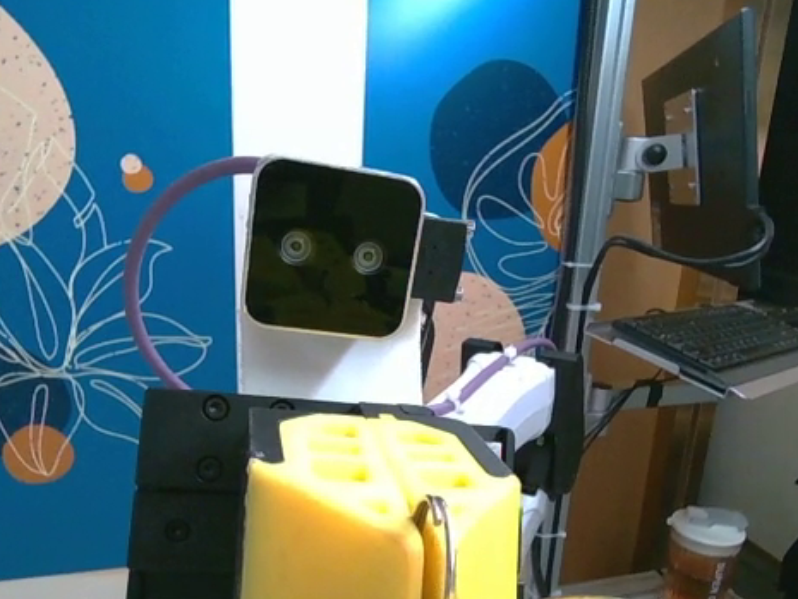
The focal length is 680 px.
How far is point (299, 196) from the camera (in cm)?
16.1
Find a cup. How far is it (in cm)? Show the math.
Position in the image: (707, 536)
Endpoints: (668, 562), (733, 567)
Size in the image = √((733 - 668)² + (567 - 562)²) = 65 px
True size ≈ 8.0 cm
Distance = focal length · true size / size in the image = 680 · 8.0 / 65 = 83.7 cm
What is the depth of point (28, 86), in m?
0.560
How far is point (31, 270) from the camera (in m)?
0.601
